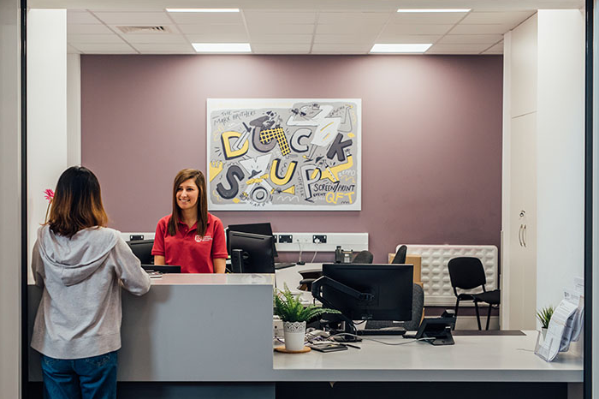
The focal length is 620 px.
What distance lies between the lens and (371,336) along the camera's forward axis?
3.36 meters

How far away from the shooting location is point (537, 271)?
3.86 metres

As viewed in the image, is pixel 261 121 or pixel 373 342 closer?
pixel 373 342

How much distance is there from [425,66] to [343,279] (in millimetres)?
4139

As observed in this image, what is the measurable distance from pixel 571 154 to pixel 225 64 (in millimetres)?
4290

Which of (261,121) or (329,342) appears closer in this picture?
(329,342)

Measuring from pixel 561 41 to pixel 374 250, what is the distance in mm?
3712

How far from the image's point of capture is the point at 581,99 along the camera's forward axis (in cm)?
310

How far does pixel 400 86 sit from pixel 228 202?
227 centimetres

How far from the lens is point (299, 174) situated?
6642mm

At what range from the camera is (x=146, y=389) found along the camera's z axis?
275 centimetres

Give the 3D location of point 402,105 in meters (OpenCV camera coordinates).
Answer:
(1.13, -1.02, 6.75)

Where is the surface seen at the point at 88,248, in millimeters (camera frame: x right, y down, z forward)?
(-845, 197, 2466)

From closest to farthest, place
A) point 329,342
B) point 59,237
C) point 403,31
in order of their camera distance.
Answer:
point 59,237, point 329,342, point 403,31

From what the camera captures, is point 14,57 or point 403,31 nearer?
point 14,57

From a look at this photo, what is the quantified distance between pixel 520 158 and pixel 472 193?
52.3 inches

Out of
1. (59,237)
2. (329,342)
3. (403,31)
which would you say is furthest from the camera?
(403,31)

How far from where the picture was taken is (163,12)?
5.08m

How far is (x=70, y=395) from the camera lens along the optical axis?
8.35 ft

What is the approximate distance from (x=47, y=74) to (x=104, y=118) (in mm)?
3342

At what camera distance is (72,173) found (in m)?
2.53

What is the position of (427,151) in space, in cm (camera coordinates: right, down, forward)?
(140, -53, 678)

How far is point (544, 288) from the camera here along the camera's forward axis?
12.1ft
